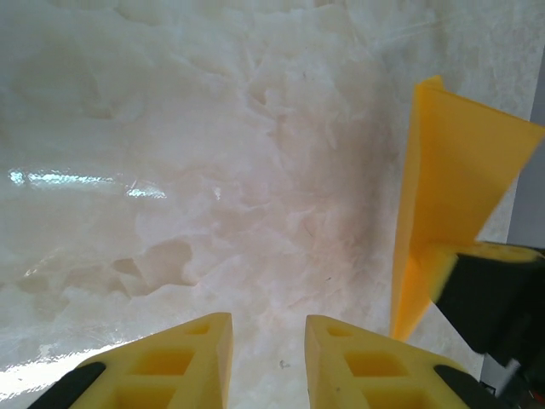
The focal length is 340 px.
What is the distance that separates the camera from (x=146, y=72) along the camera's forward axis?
0.15 m

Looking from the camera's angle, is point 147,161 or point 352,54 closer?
point 147,161

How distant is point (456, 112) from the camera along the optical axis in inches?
7.61

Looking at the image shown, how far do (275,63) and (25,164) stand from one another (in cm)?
13.8

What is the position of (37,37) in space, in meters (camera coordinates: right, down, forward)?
(-0.087, -0.064, 0.125)

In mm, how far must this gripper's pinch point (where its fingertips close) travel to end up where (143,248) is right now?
94

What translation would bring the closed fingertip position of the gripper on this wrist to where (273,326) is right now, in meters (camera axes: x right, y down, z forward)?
(0.004, 0.048, 0.136)

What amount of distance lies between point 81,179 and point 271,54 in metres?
0.12

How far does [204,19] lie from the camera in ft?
0.54

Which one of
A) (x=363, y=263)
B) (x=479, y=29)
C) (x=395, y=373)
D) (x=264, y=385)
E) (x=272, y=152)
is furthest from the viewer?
(x=479, y=29)

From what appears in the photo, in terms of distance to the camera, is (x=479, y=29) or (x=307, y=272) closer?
(x=307, y=272)

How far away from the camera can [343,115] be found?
242 millimetres

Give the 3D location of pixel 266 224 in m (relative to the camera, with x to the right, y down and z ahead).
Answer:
(0.000, 0.011, 0.212)

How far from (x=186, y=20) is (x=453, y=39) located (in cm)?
29.0

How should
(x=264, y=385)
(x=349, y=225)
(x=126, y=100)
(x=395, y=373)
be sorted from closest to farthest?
(x=395, y=373) < (x=126, y=100) < (x=264, y=385) < (x=349, y=225)

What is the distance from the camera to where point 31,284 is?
136 mm

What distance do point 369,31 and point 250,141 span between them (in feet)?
0.44

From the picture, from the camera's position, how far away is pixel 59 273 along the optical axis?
0.467 ft

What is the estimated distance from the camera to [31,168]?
13.1cm

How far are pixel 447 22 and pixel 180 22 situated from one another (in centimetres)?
27.9

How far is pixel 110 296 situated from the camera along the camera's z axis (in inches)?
6.19

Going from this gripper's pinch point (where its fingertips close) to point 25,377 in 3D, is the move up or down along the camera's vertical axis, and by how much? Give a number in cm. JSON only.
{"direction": "down", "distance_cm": 3.8}

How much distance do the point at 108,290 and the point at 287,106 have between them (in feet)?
0.47

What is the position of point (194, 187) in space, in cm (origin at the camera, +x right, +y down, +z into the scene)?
(-3.8, -1.1, 17.6)

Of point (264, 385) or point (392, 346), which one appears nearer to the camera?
point (392, 346)

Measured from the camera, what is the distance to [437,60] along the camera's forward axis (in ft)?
1.03

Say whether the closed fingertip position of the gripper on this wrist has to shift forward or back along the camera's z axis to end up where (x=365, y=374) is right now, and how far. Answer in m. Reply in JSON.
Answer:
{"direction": "back", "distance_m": 0.022}
